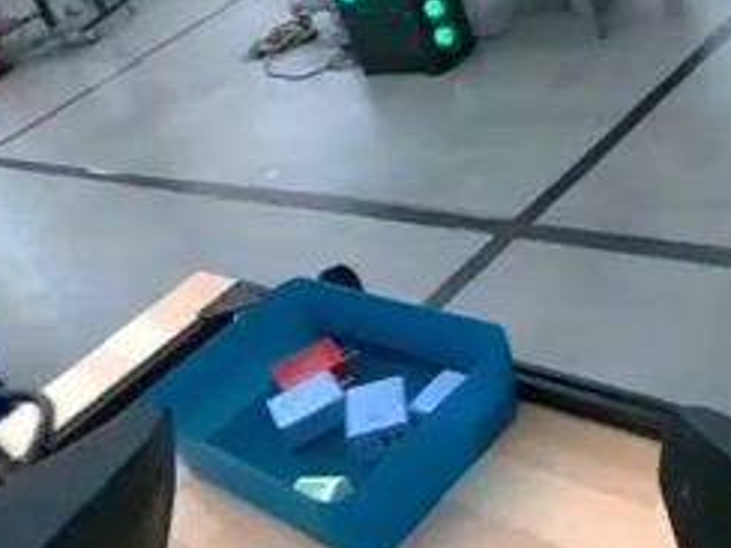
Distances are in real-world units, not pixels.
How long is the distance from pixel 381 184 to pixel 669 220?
1.03 meters

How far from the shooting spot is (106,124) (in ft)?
15.39

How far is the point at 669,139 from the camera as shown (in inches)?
108.37

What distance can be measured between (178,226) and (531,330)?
1.59 m

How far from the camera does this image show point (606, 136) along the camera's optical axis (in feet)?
9.47

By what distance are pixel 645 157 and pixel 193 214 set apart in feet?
5.12

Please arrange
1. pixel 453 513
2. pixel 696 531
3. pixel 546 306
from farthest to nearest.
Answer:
pixel 546 306, pixel 453 513, pixel 696 531

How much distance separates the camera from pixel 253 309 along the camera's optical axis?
0.84 metres

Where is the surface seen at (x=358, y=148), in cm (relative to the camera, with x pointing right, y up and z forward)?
(-3.0, 44.5, 345.3)

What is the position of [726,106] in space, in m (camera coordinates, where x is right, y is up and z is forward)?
(1.022, 0.476, 2.789)

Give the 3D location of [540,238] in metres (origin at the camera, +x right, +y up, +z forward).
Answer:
(0.453, 0.094, 2.550)

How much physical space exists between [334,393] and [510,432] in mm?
142

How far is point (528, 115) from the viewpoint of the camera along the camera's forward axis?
3.21m

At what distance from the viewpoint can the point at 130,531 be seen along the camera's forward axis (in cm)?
8.9

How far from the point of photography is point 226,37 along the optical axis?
16.652ft

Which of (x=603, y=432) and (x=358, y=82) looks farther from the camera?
(x=358, y=82)

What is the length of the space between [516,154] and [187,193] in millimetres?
1281

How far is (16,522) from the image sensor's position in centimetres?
7.5

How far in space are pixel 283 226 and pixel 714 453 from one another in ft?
10.00

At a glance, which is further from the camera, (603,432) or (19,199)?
(19,199)

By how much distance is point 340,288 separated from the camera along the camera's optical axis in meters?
0.83

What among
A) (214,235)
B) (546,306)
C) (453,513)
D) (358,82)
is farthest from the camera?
(358,82)
